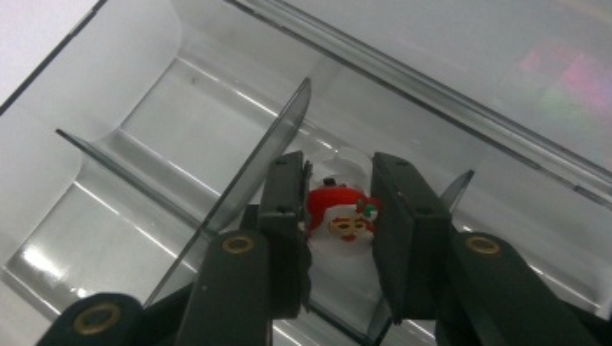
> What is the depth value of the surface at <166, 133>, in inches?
approx. 5.7 in
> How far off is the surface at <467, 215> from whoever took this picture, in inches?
approx. 5.2 in
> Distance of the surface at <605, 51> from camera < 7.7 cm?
no
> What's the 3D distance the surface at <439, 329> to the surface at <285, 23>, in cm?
approx. 8.8 cm
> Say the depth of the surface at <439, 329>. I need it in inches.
approx. 3.0 in
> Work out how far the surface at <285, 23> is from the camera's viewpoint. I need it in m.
approx. 0.110 m
